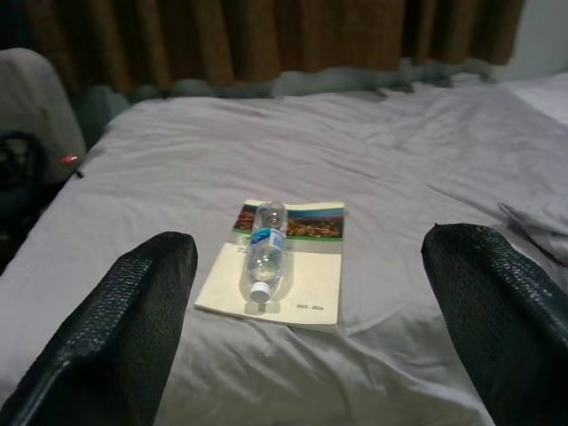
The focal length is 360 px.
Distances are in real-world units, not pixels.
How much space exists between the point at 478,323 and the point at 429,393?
0.502 metres

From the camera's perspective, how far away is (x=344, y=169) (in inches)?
32.35

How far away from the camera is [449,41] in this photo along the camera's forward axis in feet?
3.725

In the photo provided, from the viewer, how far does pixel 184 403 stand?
0.459 m

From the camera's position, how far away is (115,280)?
0.068 metres

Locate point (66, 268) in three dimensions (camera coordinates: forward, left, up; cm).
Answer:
(57.5, 35.4, -9.0)

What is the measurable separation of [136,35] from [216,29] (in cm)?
24.1

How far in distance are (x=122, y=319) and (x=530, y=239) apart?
0.655 m

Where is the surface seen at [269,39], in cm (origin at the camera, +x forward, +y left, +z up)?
(108.1, 5.2, 52.2)

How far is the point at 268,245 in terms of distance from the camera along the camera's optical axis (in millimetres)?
528

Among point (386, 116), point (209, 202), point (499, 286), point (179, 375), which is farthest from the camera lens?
point (386, 116)

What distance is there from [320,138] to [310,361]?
0.618m

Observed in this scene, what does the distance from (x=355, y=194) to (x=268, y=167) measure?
22.0cm

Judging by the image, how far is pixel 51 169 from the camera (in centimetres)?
86.2

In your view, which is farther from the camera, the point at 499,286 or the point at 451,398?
the point at 451,398

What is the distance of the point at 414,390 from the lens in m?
0.492

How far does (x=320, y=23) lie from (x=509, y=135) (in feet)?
2.082

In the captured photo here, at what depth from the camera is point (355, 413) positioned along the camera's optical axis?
0.506 meters

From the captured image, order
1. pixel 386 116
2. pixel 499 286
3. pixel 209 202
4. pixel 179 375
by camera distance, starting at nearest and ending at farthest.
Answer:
pixel 499 286, pixel 179 375, pixel 209 202, pixel 386 116

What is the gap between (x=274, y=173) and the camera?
2.643 ft

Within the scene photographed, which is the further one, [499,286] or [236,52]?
[236,52]

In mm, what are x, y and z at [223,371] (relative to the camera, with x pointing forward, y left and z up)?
(456, 80, -202)

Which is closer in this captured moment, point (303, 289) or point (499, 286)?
point (499, 286)
